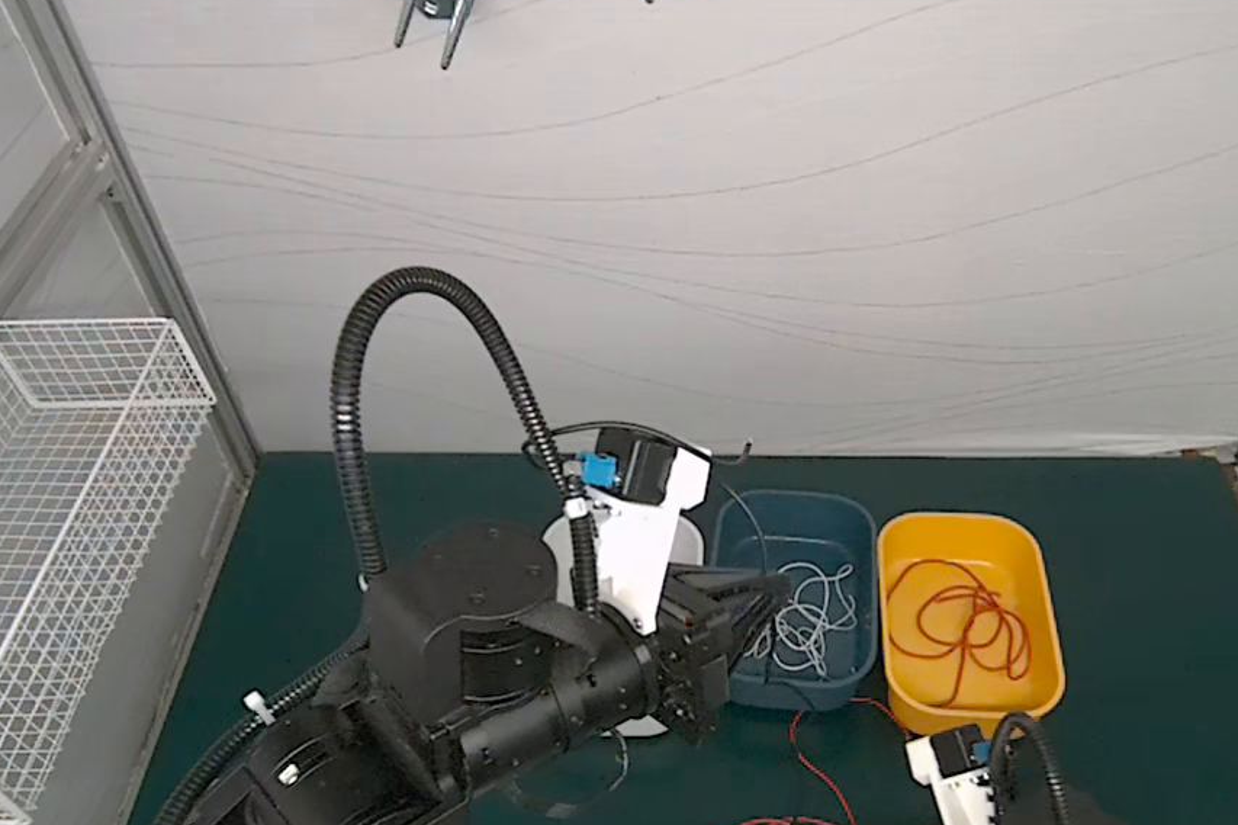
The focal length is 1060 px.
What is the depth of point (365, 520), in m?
0.40
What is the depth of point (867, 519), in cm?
109.6
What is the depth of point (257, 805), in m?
0.42
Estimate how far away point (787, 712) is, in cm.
100.9
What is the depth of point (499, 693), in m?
0.43
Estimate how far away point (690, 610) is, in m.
0.50
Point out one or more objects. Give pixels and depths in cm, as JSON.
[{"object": "red cable in yellow bin", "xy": [936, 606], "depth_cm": 109.8}]
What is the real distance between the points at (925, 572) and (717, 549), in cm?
22.9
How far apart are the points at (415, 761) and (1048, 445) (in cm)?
100.6
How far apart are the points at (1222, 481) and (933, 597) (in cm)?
41.3
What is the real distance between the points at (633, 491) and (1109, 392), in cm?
87.9
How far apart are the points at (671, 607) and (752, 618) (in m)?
0.08
